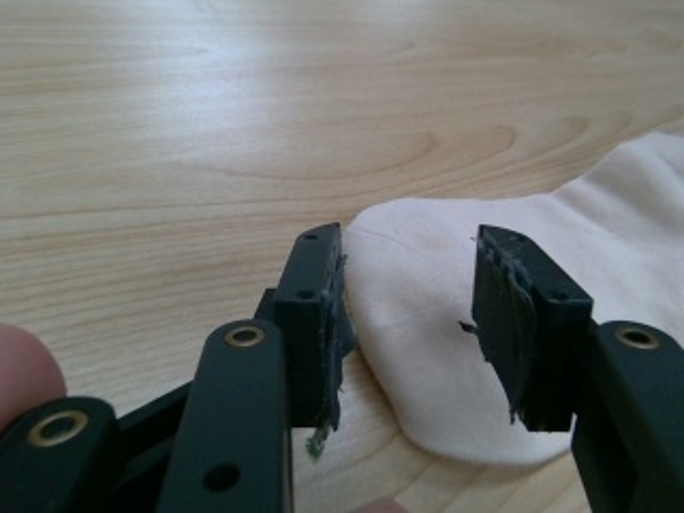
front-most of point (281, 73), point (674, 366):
Point (674, 366).
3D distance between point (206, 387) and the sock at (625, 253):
162 mm.
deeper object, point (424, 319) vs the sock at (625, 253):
The sock at (625, 253).
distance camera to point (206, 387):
61 mm.
